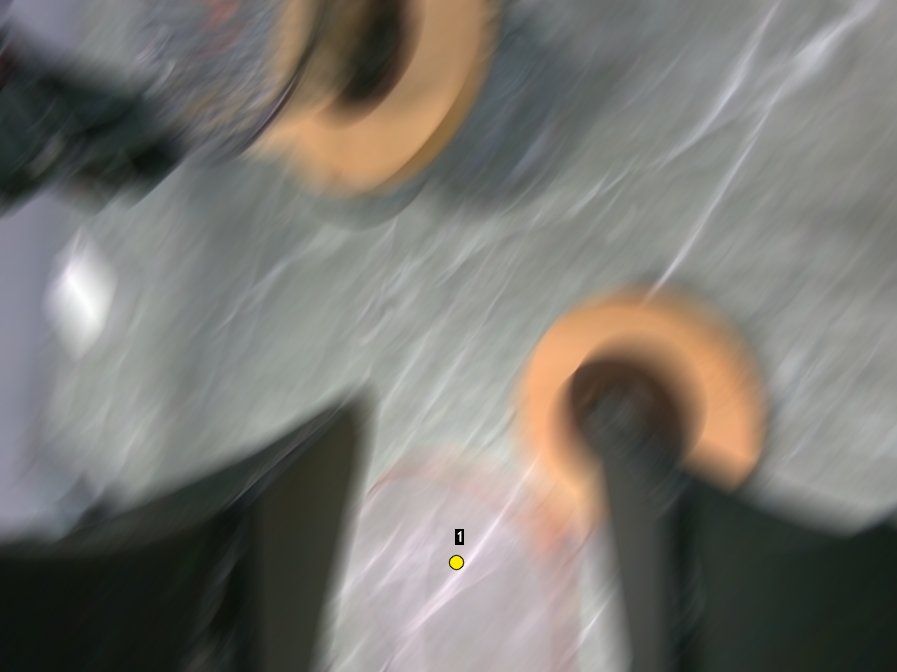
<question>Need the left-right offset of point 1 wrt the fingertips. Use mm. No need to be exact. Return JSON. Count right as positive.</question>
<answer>{"right_mm": -21}</answer>
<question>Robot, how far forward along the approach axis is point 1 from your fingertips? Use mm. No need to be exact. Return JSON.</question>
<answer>{"value_mm": 49}</answer>
